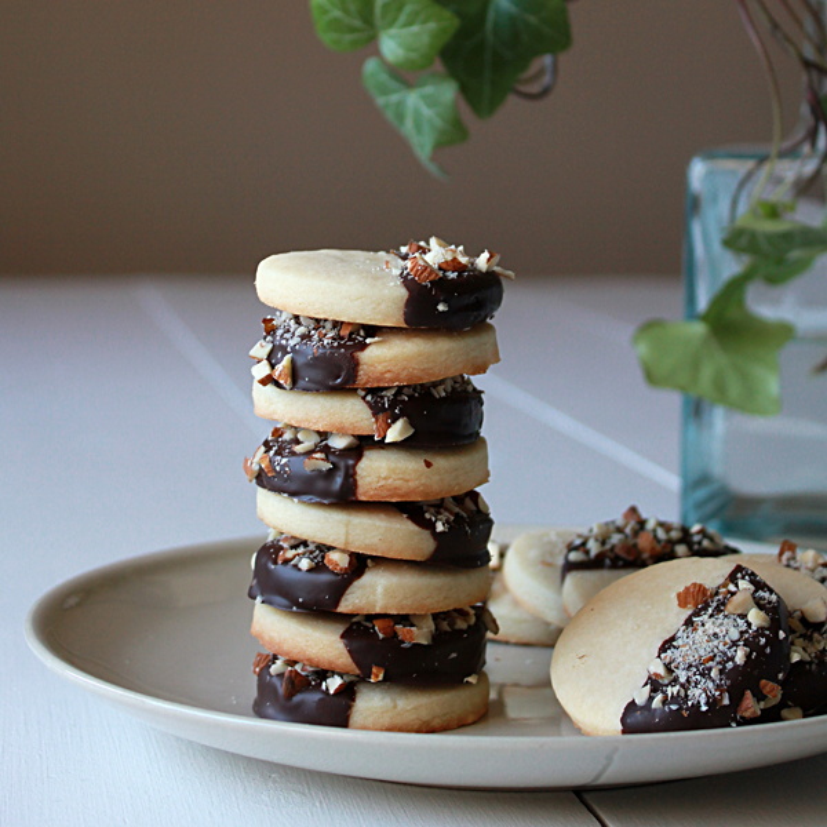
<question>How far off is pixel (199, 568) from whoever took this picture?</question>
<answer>21.3 in</answer>
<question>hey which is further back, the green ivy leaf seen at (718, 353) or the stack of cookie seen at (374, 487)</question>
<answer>the green ivy leaf</answer>
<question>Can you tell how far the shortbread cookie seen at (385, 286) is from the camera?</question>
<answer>16.7 in</answer>
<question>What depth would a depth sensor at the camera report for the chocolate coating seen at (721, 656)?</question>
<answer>16.1 in</answer>
